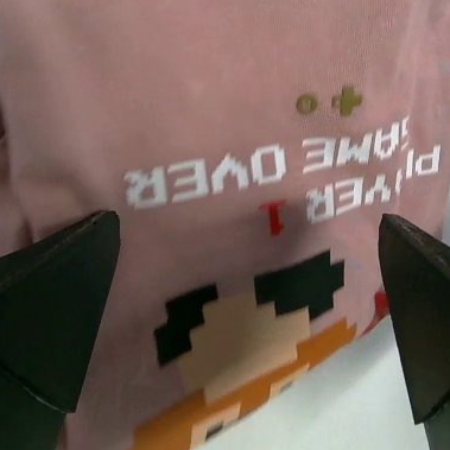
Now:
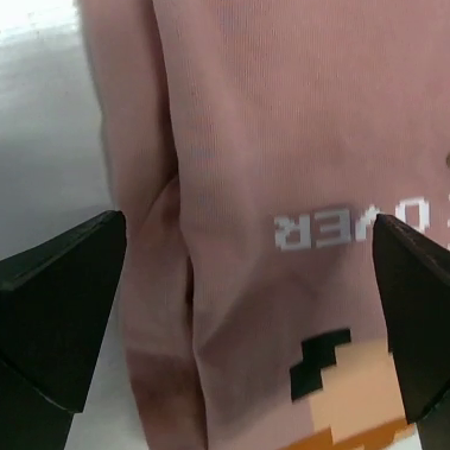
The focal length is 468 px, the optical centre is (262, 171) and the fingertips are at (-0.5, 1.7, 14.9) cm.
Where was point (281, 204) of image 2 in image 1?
[132, 159]
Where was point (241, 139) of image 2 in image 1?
[82, 88]
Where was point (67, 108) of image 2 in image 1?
out of view
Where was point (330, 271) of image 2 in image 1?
[189, 226]
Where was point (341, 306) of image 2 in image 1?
[204, 262]
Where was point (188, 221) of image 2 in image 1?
[24, 184]
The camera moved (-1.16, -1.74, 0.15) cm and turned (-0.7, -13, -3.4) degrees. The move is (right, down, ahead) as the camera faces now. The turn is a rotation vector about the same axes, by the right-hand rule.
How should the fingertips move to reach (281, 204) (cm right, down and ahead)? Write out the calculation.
Match in image 1: (132, 159)
Lens distortion: small
With the camera's turn undone = (132, 159) rotated by (0.7, 13, 3.4) degrees = (242, 149)
Shift in y = 149 - 204 = -55 px
Pixels from centre = 149 - 171 = -22 px
Depth = (focal length × move down - pixels from centre × move ahead) / shift = (468 × (-1.74) - (-22) × 0.15) / (-55) = (-814.32 - (-3.3)) / (-55) = -811.02 / (-55) = 14.7 cm
Right of the camera = (x - centre x) × depth / focal length = (281 - 262) × 14.7 / 468 = 0.6 cm
Down from the camera = (y - centre y) × depth / focal length = (204 - 171) × 14.7 / 468 = 1.0 cm
From the fingertips = (right, down, depth) - fingertips = (0.6, 1.0, 14.7) - (-0.5, 1.7, 14.9) = (1.1, -0.7, -0.2) cm
Between the fingers? yes
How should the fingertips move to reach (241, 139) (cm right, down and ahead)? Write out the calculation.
Match in image 1: (82, 88)
Lens distortion: small
With the camera's turn undone = (82, 88) rotated by (0.7, 13, 3.4) degrees = (201, 80)
Shift in y = 80 - 139 = -59 px
Pixels from centre = 80 - 171 = -91 px
Depth = (focal length × move down - pixels from centre × move ahead) / shift = (468 × (-1.74) - (-91) × 0.15) / (-59) = (-814.32 - (-13.65)) / (-59) = -800.67 / (-59) = 13.6 cm
Right of the camera = (x - centre x) × depth / focal length = (241 - 262) × 13.6 / 468 = -0.6 cm
Down from the camera = (y - centre y) × depth / focal length = (139 - 171) × 13.6 / 468 = -0.9 cm
From the fingertips = (right, down, depth) - fingertips = (-0.6, -0.9, 13.6) - (-0.5, 1.7, 14.9) = (-0.1, -2.6, -1.3) cm
Between the fingers? no
